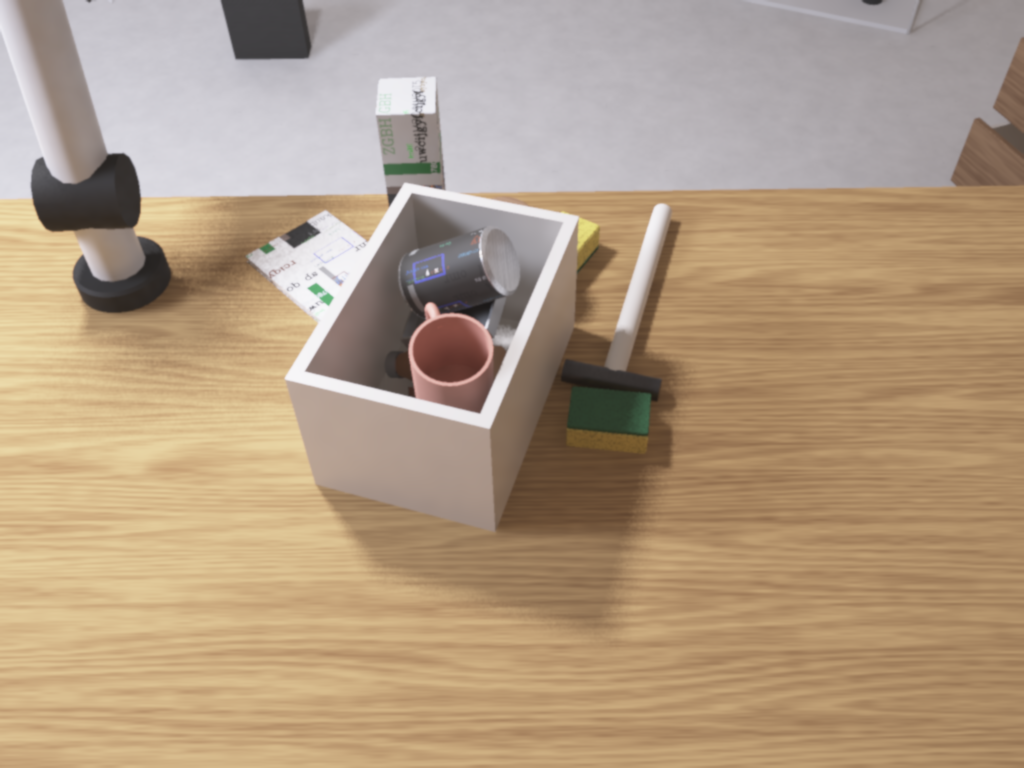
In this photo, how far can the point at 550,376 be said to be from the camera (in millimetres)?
1118

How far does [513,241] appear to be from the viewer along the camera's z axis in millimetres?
1106

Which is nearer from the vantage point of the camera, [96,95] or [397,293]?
[397,293]

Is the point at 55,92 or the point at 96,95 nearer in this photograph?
the point at 55,92

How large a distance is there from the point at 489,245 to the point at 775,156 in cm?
160.6

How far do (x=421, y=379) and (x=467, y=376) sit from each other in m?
0.105

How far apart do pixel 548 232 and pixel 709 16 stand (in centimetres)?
203.1

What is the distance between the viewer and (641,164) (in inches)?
94.55

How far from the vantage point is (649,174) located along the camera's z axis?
7.795ft

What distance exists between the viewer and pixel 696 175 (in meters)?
2.371

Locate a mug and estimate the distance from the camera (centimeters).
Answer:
(452,361), 101.9 centimeters

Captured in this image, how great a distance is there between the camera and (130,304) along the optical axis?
1214 mm

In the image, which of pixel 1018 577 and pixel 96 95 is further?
pixel 96 95

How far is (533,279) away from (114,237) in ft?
1.617

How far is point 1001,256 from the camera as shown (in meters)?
1.265

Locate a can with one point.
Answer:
(460,272)

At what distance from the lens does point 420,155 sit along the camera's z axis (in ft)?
3.902

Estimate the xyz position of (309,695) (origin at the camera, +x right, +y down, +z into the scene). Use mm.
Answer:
(-183, 282, 904)

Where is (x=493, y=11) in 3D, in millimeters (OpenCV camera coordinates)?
(-53, -1070, 2874)
